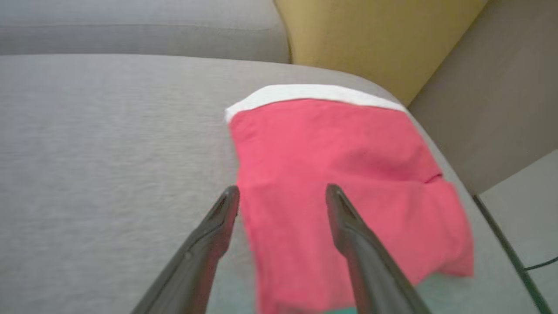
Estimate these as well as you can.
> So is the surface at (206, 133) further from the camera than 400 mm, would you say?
Nope
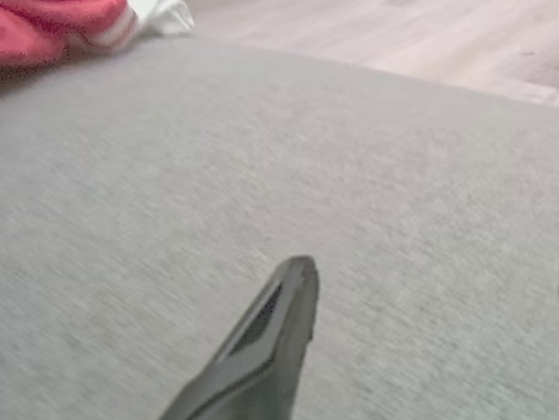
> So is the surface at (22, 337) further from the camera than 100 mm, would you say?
Yep
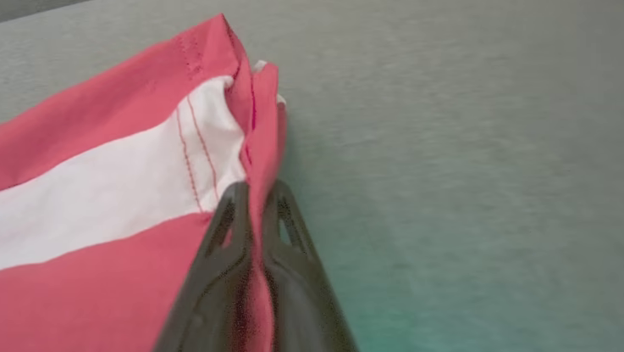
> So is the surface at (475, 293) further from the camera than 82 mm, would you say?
Yep
